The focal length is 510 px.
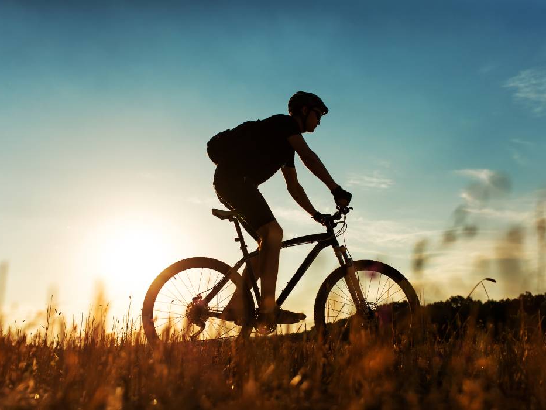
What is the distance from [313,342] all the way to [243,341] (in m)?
0.76

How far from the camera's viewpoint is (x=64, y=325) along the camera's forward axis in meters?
3.98

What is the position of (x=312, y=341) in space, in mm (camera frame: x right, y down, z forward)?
(328, 1142, 4291)

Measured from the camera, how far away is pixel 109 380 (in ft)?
10.1

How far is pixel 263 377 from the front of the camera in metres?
3.10

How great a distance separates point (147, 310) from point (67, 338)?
1.34m

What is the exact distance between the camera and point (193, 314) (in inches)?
207

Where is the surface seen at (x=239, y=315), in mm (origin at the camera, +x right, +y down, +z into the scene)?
(-337, 1121, 5194)

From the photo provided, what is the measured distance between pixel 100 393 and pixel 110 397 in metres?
0.07

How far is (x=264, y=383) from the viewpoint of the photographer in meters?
3.14

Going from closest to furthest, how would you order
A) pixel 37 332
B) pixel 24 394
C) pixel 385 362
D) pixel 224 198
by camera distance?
1. pixel 24 394
2. pixel 385 362
3. pixel 37 332
4. pixel 224 198

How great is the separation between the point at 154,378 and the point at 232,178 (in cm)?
248

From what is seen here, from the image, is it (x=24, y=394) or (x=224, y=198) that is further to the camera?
(x=224, y=198)

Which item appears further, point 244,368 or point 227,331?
point 227,331

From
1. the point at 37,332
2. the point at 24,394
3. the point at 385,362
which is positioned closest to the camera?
the point at 24,394

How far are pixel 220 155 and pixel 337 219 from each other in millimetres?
1372

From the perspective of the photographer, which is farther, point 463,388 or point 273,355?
point 273,355

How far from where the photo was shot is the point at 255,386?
114 inches

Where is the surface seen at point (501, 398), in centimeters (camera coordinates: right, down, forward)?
(134, 113, 299)

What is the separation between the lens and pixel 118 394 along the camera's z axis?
2844 mm

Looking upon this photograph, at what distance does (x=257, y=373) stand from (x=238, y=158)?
2422mm

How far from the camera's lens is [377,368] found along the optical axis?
3.26m

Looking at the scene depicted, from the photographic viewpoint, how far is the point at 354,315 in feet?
16.4
